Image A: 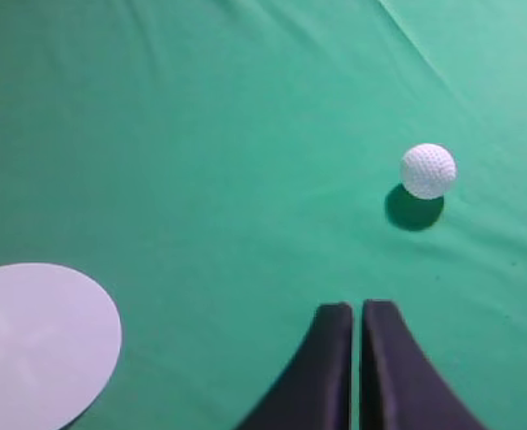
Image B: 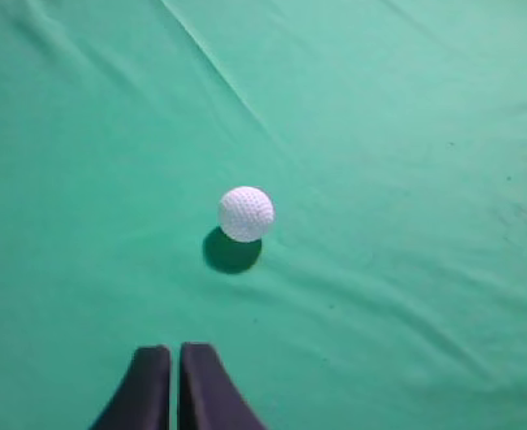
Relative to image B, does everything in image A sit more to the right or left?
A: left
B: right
B
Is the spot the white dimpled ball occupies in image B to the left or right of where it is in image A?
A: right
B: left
B
